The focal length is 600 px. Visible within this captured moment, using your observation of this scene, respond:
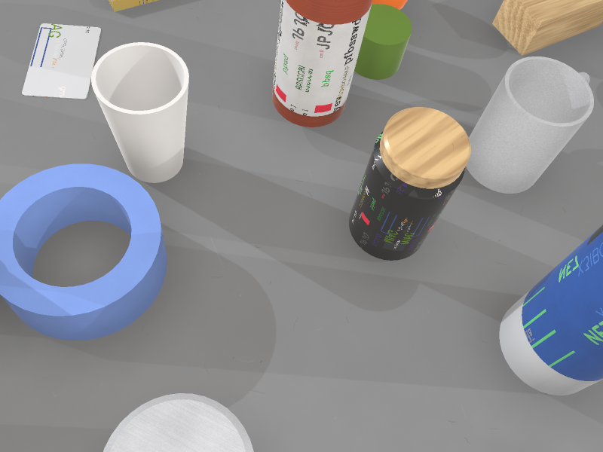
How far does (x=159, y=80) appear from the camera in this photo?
0.451 m

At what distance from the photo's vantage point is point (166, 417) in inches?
11.59

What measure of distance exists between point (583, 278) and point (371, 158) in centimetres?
14.9

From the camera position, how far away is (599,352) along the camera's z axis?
361 millimetres

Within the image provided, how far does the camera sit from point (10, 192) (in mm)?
414

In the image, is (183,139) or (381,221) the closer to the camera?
(381,221)

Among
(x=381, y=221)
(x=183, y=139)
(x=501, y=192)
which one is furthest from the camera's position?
(x=501, y=192)

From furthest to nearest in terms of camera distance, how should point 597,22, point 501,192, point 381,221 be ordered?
point 597,22
point 501,192
point 381,221

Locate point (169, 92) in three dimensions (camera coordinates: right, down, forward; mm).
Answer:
(-100, -101, 457)

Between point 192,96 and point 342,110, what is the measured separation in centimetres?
13.4

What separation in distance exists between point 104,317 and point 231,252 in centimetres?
10.9

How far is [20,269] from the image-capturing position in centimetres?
38.8

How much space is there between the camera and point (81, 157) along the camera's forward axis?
0.490 metres

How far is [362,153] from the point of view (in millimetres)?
523

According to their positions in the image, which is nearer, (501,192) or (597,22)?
(501,192)

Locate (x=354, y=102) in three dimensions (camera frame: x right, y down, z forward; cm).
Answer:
(4.8, -11.3, 55.1)

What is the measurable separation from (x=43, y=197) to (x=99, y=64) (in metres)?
0.100

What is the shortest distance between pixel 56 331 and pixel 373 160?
240mm

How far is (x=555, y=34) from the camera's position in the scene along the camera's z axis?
603mm

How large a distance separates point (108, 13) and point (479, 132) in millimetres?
359

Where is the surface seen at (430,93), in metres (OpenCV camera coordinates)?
(0.121, -0.125, 0.566)

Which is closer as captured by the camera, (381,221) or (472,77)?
(381,221)

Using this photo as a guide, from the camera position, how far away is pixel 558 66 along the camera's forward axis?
473 mm
